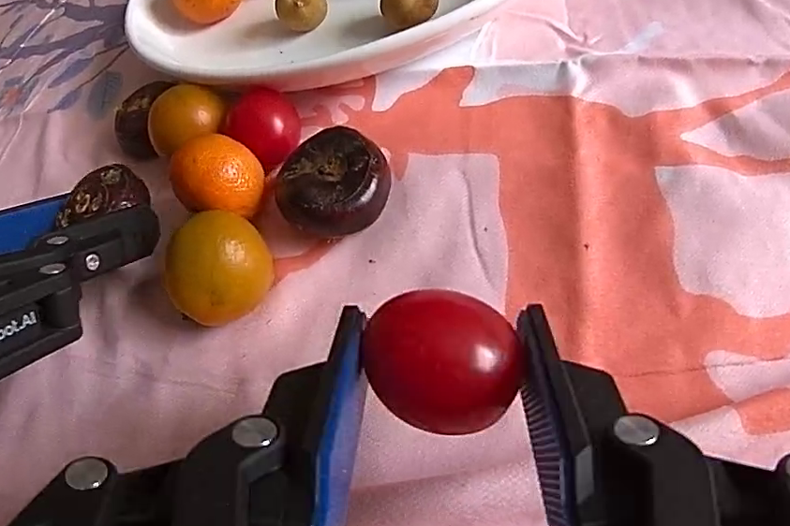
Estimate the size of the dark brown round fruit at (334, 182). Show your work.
Actual size ≈ 3.9 cm
Opposite edges: (304, 230), (365, 137)
Size in the image = √((365 - 304)² + (230 - 137)²) = 111 px
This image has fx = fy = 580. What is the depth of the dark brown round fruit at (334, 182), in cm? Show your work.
Depth = focal length · actual size / size in the image = 580 · 3.9 / 111 = 20.4 cm
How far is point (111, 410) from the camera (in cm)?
16.5
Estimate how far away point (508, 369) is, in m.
0.106
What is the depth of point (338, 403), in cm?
8.5
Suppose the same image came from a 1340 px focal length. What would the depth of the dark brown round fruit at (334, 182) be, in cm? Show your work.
Depth = focal length · actual size / size in the image = 1340 · 3.9 / 111 = 47.1 cm
